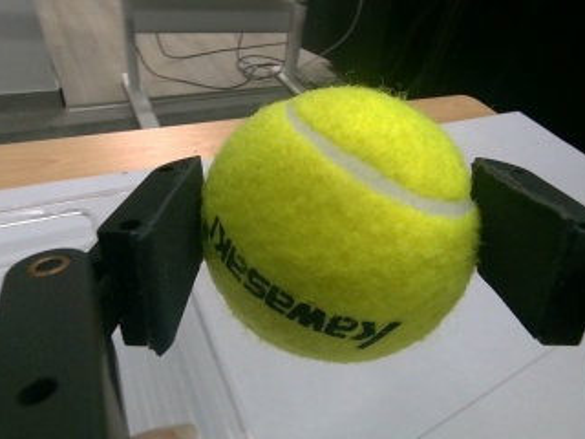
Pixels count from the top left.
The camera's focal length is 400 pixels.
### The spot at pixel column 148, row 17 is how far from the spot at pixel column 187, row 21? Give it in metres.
0.153 metres

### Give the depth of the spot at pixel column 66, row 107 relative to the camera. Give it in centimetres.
166.7 centimetres

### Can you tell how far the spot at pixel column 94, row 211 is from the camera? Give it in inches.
9.6 inches

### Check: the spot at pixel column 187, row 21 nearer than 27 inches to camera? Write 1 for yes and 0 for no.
0

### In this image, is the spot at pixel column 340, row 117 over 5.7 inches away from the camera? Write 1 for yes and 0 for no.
0

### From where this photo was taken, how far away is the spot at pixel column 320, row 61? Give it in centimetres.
227.4 centimetres

